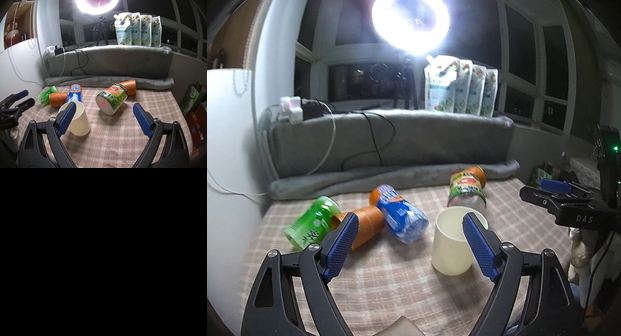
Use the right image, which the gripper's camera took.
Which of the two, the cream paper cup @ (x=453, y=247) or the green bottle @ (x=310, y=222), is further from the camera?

green bottle

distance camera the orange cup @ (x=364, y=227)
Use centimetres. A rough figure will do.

24

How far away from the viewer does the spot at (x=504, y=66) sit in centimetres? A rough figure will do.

112

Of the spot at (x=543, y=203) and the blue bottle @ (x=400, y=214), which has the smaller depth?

spot at (x=543, y=203)

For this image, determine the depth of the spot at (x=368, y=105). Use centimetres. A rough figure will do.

105

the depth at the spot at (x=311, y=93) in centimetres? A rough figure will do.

82

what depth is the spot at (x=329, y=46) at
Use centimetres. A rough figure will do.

74

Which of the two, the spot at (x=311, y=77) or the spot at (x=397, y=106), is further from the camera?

spot at (x=311, y=77)

